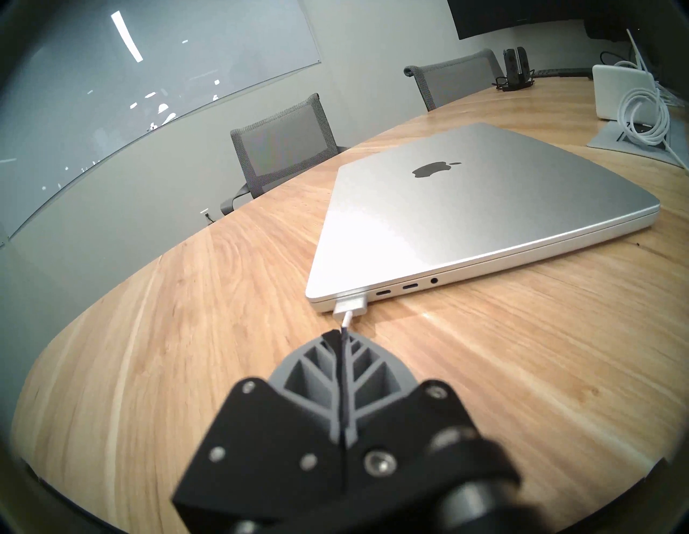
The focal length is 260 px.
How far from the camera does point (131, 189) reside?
1.732 meters

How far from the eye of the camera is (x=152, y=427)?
13.1cm

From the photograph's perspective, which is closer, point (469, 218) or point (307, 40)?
point (469, 218)

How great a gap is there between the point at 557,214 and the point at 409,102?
6.601 ft

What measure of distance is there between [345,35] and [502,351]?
236.0 cm

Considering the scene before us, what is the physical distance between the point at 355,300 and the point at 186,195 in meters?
2.241

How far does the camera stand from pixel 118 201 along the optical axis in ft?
5.604

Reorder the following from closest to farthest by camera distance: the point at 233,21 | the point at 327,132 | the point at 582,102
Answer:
the point at 582,102 < the point at 327,132 < the point at 233,21

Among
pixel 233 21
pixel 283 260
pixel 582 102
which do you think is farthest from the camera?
pixel 233 21

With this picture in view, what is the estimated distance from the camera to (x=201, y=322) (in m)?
0.208

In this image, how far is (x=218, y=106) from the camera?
1.837 meters

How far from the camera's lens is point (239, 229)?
1.285 ft

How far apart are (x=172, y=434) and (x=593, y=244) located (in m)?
0.258

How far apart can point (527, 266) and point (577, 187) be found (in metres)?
0.076

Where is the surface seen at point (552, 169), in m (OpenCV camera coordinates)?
(0.160, -0.073, 0.177)

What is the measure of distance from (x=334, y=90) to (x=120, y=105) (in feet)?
5.640

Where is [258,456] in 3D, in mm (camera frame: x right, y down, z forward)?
(-19, 42, 53)

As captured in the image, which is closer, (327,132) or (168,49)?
(327,132)

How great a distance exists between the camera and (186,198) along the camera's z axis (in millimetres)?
1940

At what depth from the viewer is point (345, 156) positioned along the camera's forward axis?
1.823 ft

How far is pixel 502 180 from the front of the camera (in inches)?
7.39

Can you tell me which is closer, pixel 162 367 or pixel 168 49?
pixel 162 367

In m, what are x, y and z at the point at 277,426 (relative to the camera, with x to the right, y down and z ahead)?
(-0.016, 0.040, 0.062)
